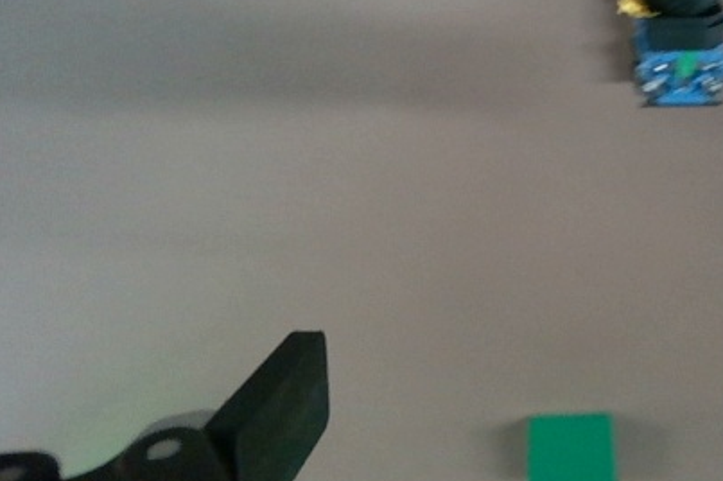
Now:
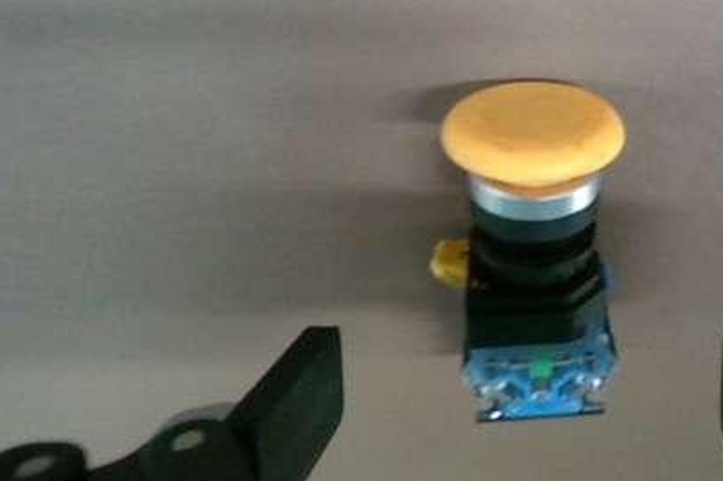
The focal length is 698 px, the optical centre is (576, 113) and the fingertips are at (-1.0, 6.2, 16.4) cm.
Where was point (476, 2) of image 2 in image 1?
out of view
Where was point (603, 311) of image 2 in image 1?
out of view
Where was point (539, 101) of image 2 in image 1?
out of view
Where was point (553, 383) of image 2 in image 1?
[691, 81]
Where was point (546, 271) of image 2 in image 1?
[694, 1]
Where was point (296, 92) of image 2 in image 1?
out of view
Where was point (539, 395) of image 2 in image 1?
[681, 90]
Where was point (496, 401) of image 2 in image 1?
[654, 94]
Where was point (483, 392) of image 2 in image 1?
[646, 88]
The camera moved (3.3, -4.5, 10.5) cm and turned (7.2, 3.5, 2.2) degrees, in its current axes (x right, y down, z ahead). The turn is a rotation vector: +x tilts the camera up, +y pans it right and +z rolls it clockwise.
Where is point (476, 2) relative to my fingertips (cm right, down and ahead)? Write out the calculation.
Same point in image 1: out of view, so can't triangulate
Depth ≈ 15.8 cm
Right of the camera = (x − centre x) × depth / focal length = (476 − 576) × 15.8 / 698 = -2.3 cm
Down from the camera = (y − centre y) × depth / focal length = (2 − 113) × 15.8 / 698 = -2.5 cm
From the fingertips = (right, down, depth) − fingertips = (-2.3, -2.5, 15.8) − (-1.0, 6.2, 16.4) = (-1.3, -8.7, -0.6) cm
Is that point where the fingertips would close? no
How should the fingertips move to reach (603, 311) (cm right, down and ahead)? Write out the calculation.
Same point in image 1: out of view, so can't triangulate
Depth ≈ 16.6 cm
Right of the camera = (x − centre x) × depth / focal length = (603 − 576) × 16.6 / 698 = 0.6 cm
Down from the camera = (y − centre y) × depth / focal length = (311 − 113) × 16.6 / 698 = 4.7 cm
From the fingertips = (right, down, depth) − fingertips = (0.6, 4.7, 16.6) − (-1.0, 6.2, 16.4) = (1.6, -1.5, 0.2) cm
Is that point where the fingertips would close? maybe
